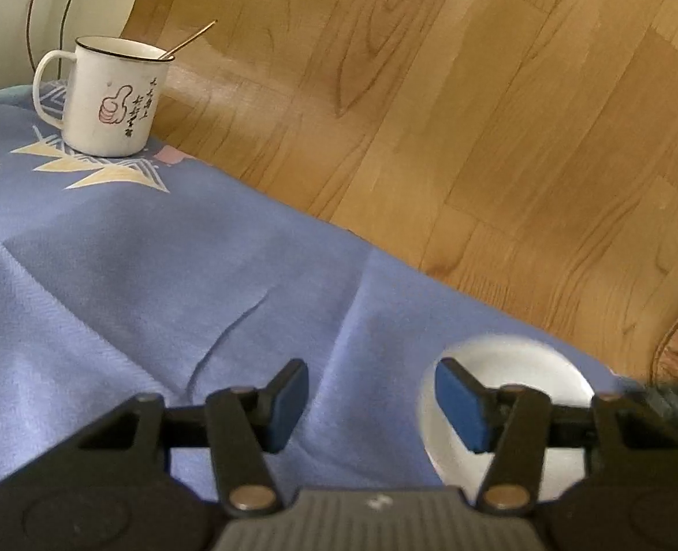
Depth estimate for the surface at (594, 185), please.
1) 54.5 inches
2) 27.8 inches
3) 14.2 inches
3)
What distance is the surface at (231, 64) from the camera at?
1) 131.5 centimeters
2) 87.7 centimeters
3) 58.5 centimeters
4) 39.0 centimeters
4)
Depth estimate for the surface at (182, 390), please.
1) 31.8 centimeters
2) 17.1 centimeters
2)
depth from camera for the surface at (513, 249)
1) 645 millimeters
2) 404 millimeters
2)
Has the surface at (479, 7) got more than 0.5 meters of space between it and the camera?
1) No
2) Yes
1)
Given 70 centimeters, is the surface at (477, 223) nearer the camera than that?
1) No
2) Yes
2)
